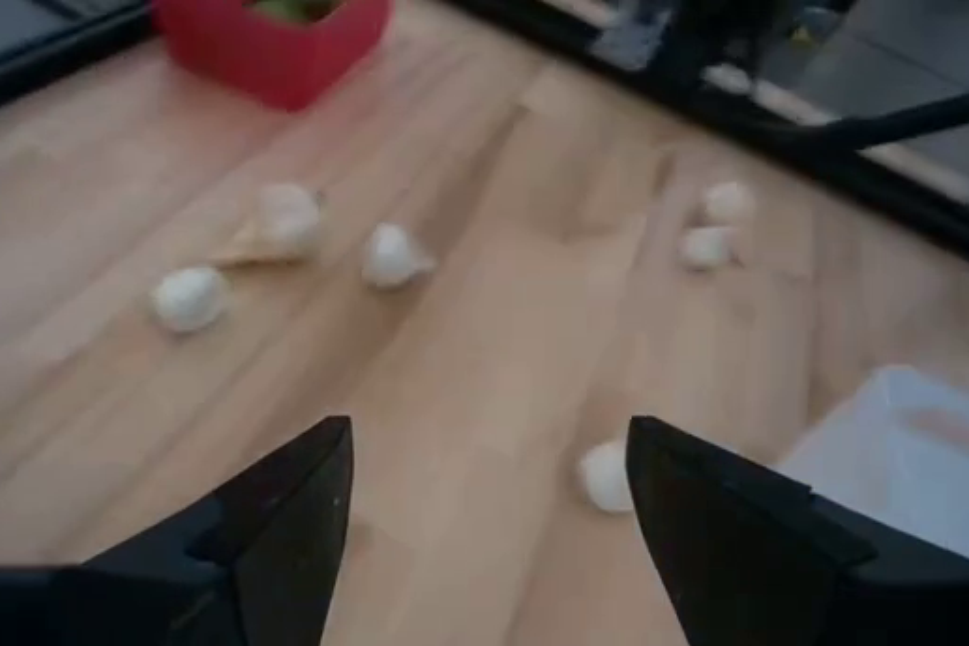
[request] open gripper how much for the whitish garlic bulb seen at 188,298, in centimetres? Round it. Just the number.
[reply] 4
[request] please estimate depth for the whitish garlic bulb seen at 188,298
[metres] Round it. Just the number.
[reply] 0.28
